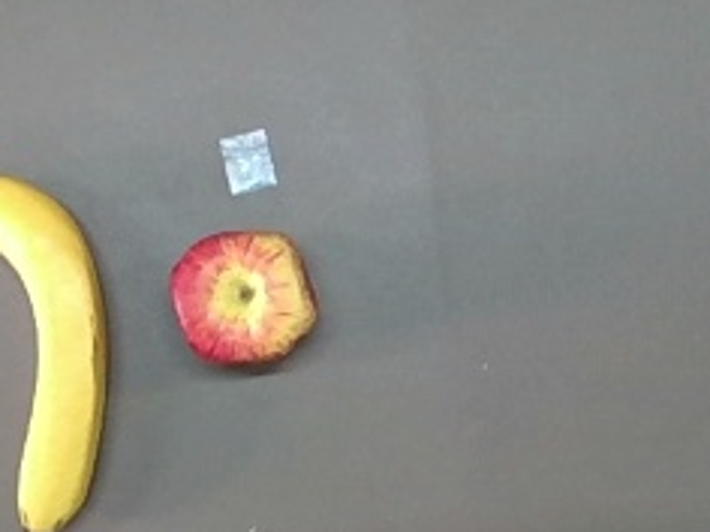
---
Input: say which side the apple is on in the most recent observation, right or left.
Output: left
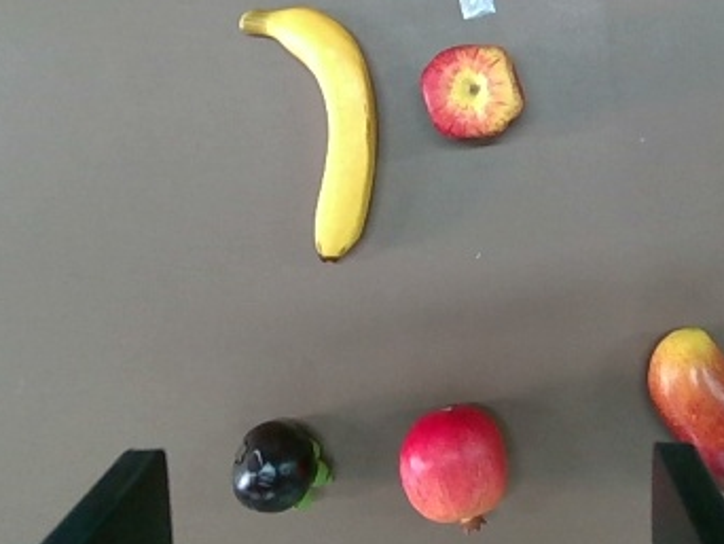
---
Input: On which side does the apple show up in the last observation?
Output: right
